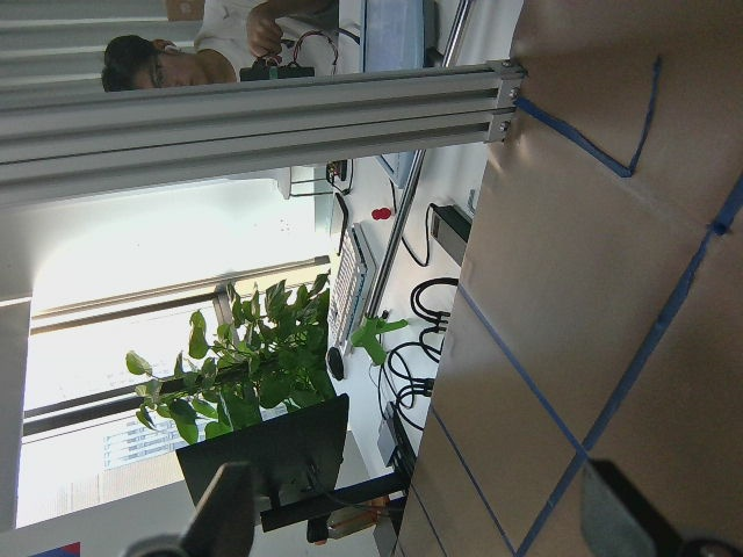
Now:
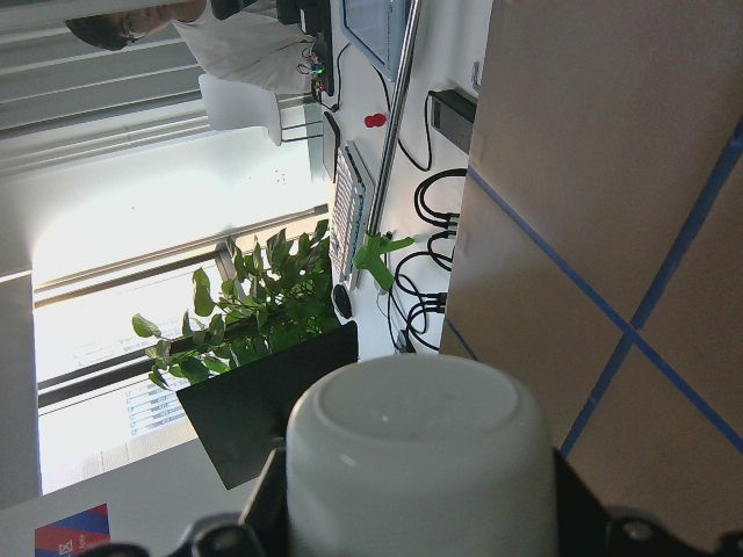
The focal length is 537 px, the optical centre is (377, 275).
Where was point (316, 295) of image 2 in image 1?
[309, 346]
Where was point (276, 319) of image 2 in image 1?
[268, 367]
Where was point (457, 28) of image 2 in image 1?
[458, 159]
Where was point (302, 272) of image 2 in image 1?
[297, 322]
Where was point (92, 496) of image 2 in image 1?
[66, 533]
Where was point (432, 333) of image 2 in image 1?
[418, 413]
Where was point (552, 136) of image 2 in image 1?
[526, 280]
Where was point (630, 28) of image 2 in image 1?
[587, 219]
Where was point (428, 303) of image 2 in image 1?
[417, 386]
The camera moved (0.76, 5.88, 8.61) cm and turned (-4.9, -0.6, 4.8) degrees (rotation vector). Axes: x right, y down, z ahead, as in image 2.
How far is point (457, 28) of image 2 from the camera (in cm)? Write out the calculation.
Same point in image 1: (458, 159)
Lens distortion: small
With the camera's turn undone = (458, 159) rotated by (4.9, 0.6, -4.8) degrees = (454, 103)
Shift in y = 103 - 28 = 75 px
Pixels from centre = 103 - 275 = -172 px
Depth = (focal length · move down - pixels from centre · move ahead) / shift = (537 · 5.88 - (-172) · 8.61) / 75 = (3157.56 - (-1480.92)) / 75 = 4638.48 / 75 = 61.8 cm
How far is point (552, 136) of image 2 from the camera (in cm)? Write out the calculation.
Same point in image 1: (526, 280)
Lens distortion: small
With the camera's turn undone = (526, 280) rotated by (4.9, 0.6, -4.8) degrees = (531, 221)
Shift in y = 221 - 136 = 85 px
Pixels from centre = 221 - 275 = -54 px
Depth = (focal length · move down - pixels from centre · move ahead) / shift = (537 · 5.88 - (-54) · 8.61) / 85 = (3157.56 - (-464.94)) / 85 = 3622.5 / 85 = 42.6 cm
